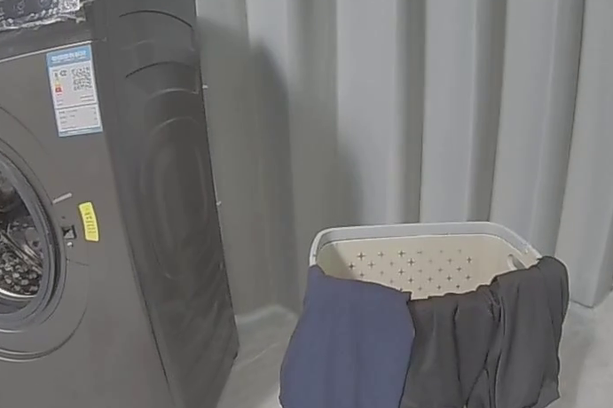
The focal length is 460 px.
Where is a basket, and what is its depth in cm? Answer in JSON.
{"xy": [422, 259], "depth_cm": 92.1}
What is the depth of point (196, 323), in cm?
83.6
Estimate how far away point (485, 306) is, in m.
0.667
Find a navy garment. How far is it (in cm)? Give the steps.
Position in the image: (345, 364)
Opposite edges: (282, 363), (402, 393)
Apparent span = √((402 − 282)² + (393 − 363)²) = 124 px
Physical span ≈ 19.7 cm
Depth = focal length × physical span / apparent span = 460 × 19.7 / 124 = 73.1 cm
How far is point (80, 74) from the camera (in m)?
0.494
